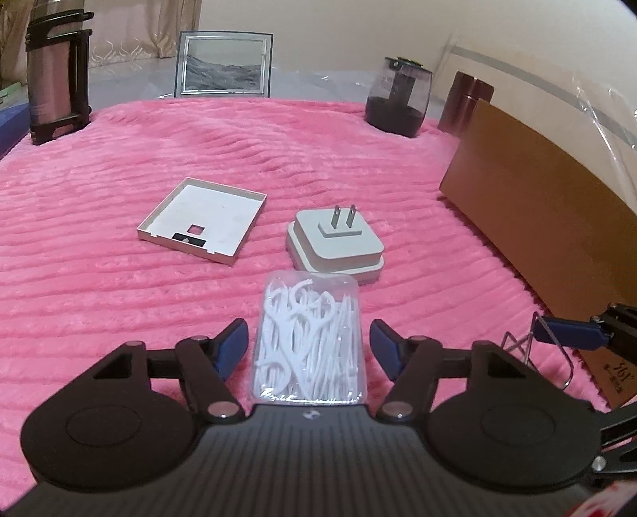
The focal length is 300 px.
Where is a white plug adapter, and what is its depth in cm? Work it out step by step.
Pixel: (335, 243)
Opposite edges: (287, 228), (384, 250)
Span in the image = √((384 - 287)² + (250 - 228)²) = 99 px
Physical span ≈ 7.4 cm
Distance = focal length × physical span / span in the image = 300 × 7.4 / 99 = 22.4 cm
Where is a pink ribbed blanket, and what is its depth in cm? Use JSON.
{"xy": [120, 278], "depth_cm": 17.9}
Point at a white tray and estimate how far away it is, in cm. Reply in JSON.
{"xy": [203, 221], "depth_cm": 23.7}
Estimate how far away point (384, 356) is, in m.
0.124
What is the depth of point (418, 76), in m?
0.484
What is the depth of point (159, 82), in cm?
63.5
